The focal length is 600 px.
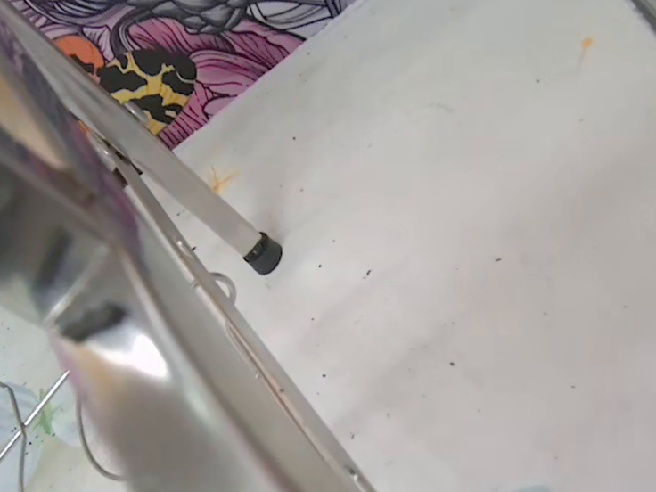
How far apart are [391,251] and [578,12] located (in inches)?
4.67

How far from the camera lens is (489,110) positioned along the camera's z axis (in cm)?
26.0

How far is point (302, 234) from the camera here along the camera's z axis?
287 millimetres

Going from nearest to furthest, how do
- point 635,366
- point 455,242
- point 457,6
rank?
point 635,366 < point 455,242 < point 457,6

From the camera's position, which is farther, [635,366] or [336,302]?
[336,302]

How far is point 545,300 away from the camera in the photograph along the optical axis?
202 millimetres

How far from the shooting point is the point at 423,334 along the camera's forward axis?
0.22 metres

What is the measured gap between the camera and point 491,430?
190mm

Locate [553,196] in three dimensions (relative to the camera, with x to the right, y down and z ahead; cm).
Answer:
(8.4, -1.6, 22.2)

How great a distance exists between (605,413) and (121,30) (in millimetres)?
304

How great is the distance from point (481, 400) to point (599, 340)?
0.04 meters

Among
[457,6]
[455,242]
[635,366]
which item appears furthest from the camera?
[457,6]

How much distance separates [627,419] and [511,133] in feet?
0.40

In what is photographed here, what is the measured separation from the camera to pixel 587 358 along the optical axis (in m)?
0.18

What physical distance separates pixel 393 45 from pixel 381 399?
17.1 centimetres

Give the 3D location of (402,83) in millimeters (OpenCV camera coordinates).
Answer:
(36, -67, 298)

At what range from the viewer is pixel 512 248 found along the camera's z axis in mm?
221

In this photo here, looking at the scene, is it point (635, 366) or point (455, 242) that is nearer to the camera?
point (635, 366)

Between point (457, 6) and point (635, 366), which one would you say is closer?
point (635, 366)

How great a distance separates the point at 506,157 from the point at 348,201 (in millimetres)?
73

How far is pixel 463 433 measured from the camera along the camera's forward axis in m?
0.19

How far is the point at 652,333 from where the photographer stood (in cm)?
17.6

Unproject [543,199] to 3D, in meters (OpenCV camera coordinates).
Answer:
(0.081, -0.015, 0.224)
